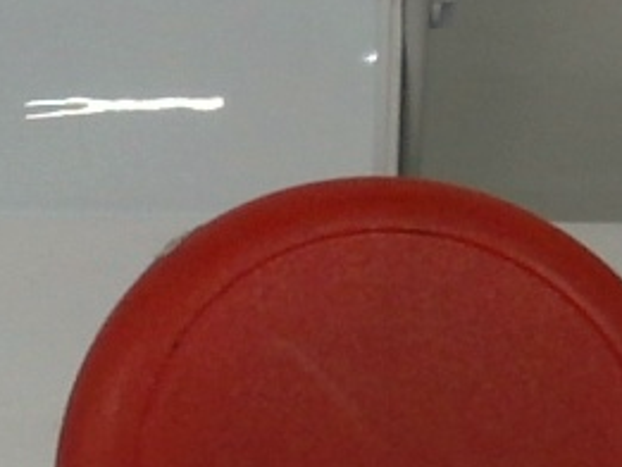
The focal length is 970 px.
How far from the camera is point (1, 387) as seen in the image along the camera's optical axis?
600 mm

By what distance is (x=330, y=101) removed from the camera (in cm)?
78.4

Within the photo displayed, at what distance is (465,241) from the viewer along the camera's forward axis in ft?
0.215

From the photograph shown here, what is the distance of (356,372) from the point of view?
62 mm

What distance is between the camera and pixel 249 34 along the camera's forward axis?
78.0cm

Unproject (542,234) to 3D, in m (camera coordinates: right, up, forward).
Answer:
(0.016, 0.000, 0.067)

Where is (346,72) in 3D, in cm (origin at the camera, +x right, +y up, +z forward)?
(2.5, 12.6, 78.2)

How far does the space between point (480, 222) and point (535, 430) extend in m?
0.014

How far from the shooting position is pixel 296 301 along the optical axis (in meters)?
0.063

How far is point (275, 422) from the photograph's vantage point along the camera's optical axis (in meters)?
0.061

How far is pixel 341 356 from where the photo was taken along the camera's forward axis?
0.062m

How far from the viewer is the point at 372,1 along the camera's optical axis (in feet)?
2.543

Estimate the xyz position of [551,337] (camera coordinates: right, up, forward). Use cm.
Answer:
(1.6, -0.7, 6.5)
